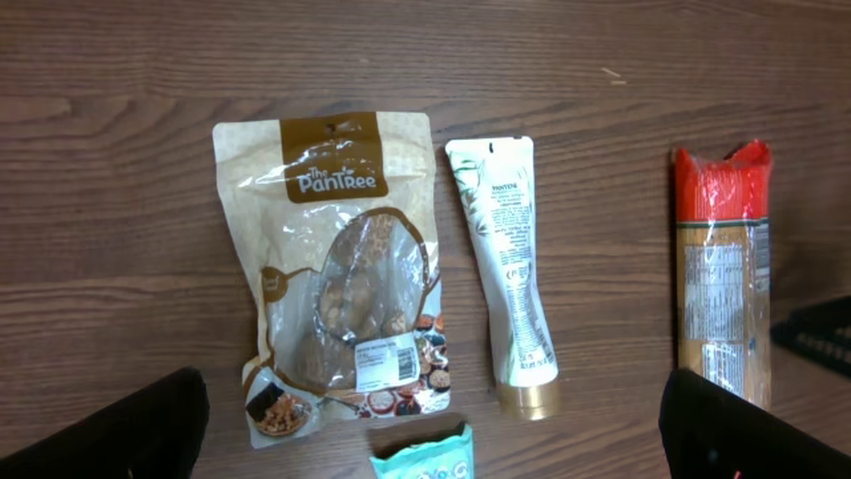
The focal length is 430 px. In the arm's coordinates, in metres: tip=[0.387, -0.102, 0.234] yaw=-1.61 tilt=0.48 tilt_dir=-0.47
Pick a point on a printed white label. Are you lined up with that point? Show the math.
Printed white label: pixel (386, 357)
Where the gripper would land: (360, 280)
Error right in the image ≈ 0.019 m
Error up in the image ≈ -0.056 m
Image right, in the arm's axes = (cos(yaw), sin(yaw)) = (cos(-1.61), sin(-1.61)) = (-0.039, -0.999)
Image up, in the arm's axes = (-sin(yaw), cos(yaw)) = (0.999, -0.039)
Move = error right × image right + error up × image up = 0.019 × (-0.039, -0.999) + (-0.056) × (0.999, -0.039) = (-0.057, -0.017) m
Target = tip + move = (0.387, -0.102) + (-0.057, -0.017) = (0.330, -0.119) m
Length of the move = √((-0.057)² + (-0.017)²) = 0.059 m
Lined up (within 0.02 m)? 0.059 ≥ 0.02, so no
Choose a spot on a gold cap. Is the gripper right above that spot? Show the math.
Gold cap: pixel (529, 403)
Where the gripper would land: (360, 280)
Error right in the image ≈ 0.120 m
Error up in the image ≈ -0.088 m
Image right, in the arm's axes = (cos(yaw), sin(yaw)) = (cos(-1.61), sin(-1.61)) = (-0.039, -0.999)
Image up, in the arm's axes = (-sin(yaw), cos(yaw)) = (0.999, -0.039)
Move = error right × image right + error up × image up = 0.120 × (-0.039, -0.999) + (-0.088) × (0.999, -0.039) = (-0.093, -0.116) m
Target = tip + move = (0.387, -0.102) + (-0.093, -0.116) = (0.294, -0.218) m
Length of the move = √((-0.093)² + (-0.116)²) = 0.149 m
Lined up (within 0.02 m)? 0.149 ≥ 0.02, so no
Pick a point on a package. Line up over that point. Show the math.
Package: pixel (326, 178)
Where the gripper would land: (360, 280)
Error right in the image ≈ -0.024 m
Error up in the image ≈ 0.071 m
Image right, in the arm's axes = (cos(yaw), sin(yaw)) = (cos(-1.61), sin(-1.61)) = (-0.039, -0.999)
Image up, in the arm's axes = (-sin(yaw), cos(yaw)) = (0.999, -0.039)
Move = error right × image right + error up × image up = -0.024 × (-0.039, -0.999) + 0.071 × (0.999, -0.039) = (0.072, 0.021) m
Target = tip + move = (0.387, -0.102) + (0.072, 0.021) = (0.459, -0.081) m
Length of the move = √(0.072² + 0.021²) = 0.075 m
Lined up before moving (within 0.02 m)? 0.075 ≥ 0.02, so no
